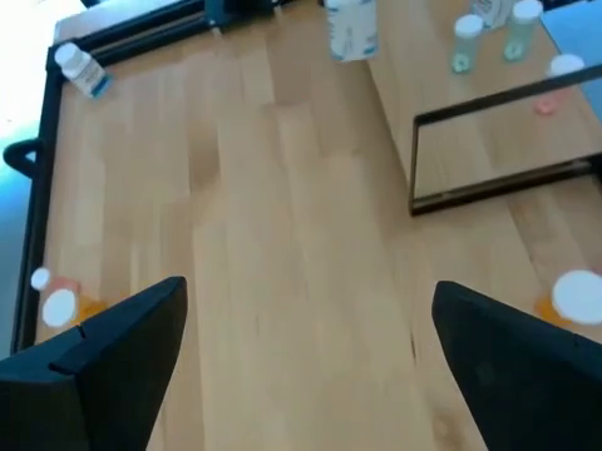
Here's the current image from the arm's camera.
Q: Please report the distance between the lens and the spot at (147, 323). Answer in m. Use a full sentence.
A: The estimated depth of the spot at (147, 323) from the camera is 0.078 metres.
Q: Compare the depth of the spot at (538, 178) and the spot at (164, 357). Which is farther? Use a full sentence.
A: Ranking the spot at (538, 178) and the spot at (164, 357) by depth, the farther comes out as the spot at (538, 178).
Q: depth of the spot at (479, 341)
Answer in m. Use a full sentence.
A: As far as I can tell, the spot at (479, 341) is 0.088 metres from the camera.
